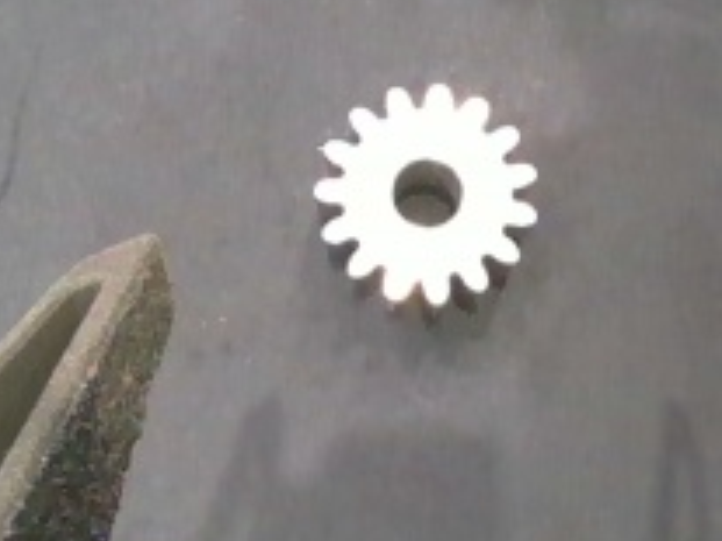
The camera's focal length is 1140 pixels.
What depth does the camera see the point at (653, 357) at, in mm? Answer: 278 mm
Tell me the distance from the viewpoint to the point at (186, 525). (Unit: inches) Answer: 10.9 in
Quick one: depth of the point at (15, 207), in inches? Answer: 11.3 in
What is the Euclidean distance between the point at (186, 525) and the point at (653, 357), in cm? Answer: 12.2 cm
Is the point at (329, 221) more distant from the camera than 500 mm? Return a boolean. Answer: False
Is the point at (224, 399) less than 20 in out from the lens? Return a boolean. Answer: True
